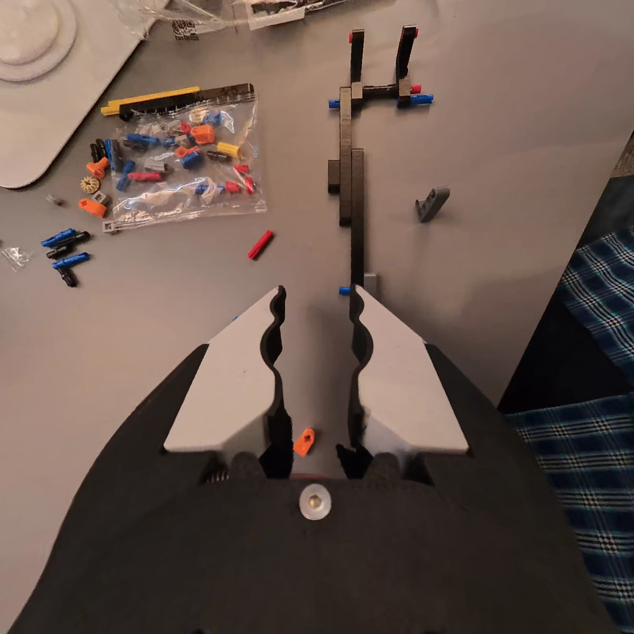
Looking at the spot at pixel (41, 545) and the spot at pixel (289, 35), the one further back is the spot at pixel (289, 35).
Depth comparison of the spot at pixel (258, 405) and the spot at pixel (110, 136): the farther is the spot at pixel (110, 136).
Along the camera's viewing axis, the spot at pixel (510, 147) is 18.2 cm out.
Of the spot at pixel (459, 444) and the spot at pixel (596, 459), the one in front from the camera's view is the spot at pixel (459, 444).
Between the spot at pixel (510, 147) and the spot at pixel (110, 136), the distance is 29.3 cm.
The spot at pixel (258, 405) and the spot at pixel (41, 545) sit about 22.3 cm from each other.
